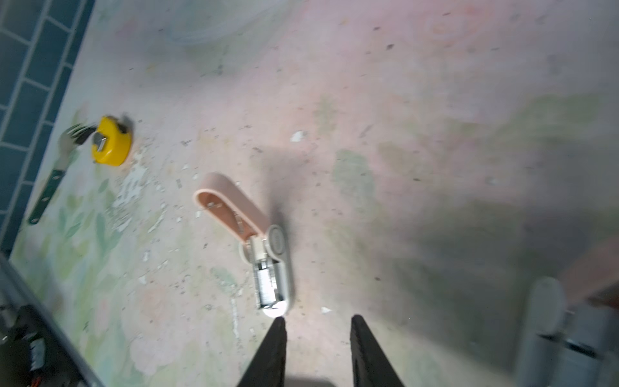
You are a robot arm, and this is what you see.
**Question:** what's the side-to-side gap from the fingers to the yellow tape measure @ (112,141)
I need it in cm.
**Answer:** left by 26.7

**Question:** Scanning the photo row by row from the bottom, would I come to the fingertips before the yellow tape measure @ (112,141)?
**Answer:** yes

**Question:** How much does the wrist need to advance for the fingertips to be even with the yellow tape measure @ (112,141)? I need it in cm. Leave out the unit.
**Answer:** 23.5

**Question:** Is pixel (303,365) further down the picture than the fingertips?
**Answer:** yes

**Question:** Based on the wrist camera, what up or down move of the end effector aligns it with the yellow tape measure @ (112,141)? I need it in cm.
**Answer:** up by 2.5

